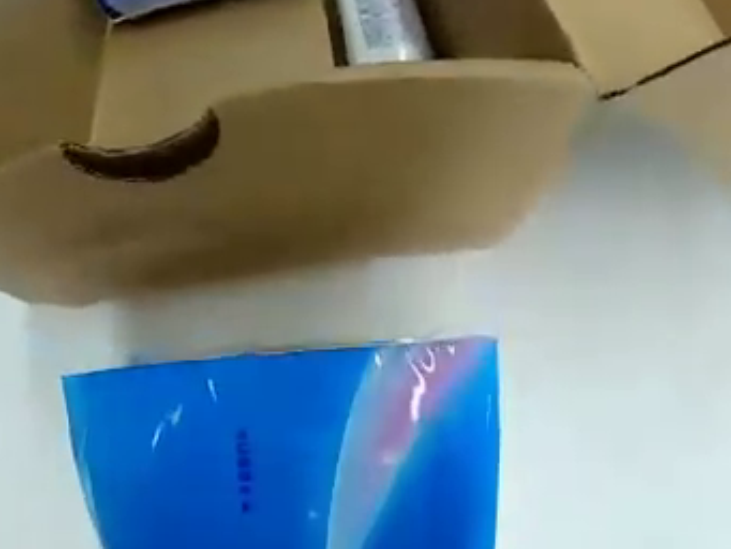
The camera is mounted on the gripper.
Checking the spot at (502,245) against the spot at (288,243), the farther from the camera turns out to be the spot at (502,245).
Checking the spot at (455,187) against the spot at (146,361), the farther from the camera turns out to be the spot at (146,361).
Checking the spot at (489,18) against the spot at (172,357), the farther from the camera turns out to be the spot at (172,357).
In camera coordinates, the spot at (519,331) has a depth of 146 millimeters.
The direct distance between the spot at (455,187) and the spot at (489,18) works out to 46 millimeters.
